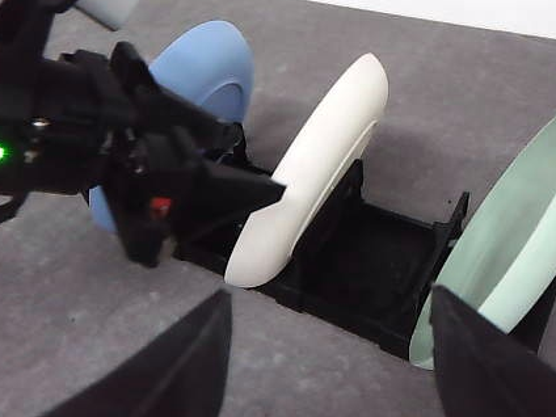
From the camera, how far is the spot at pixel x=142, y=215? It's roughly 0.308 metres from the lens.
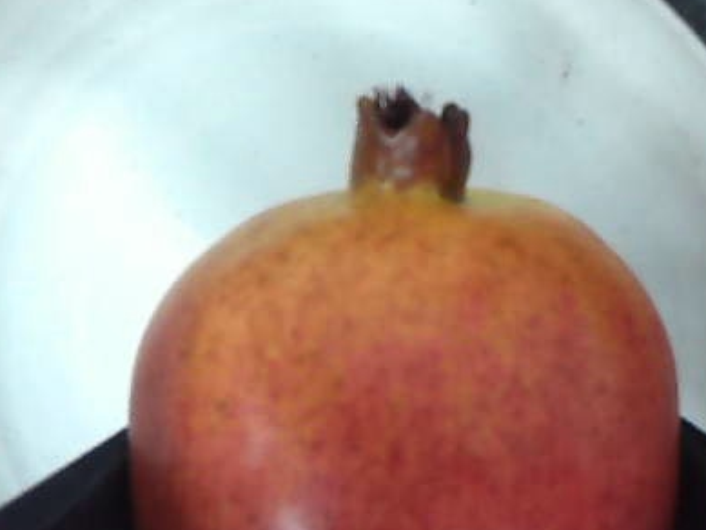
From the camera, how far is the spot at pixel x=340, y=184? It's roughly 0.182 metres from the lens.
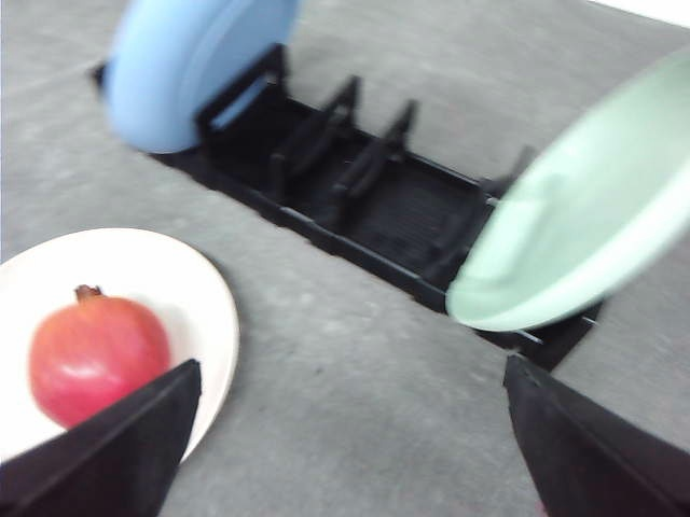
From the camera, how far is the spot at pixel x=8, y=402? It's roughly 0.315 metres from the lens.
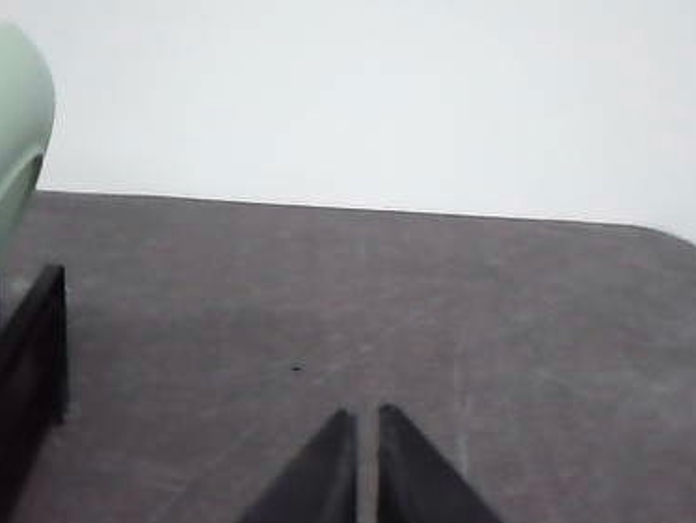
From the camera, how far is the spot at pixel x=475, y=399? It's roughly 0.473 metres from the lens.
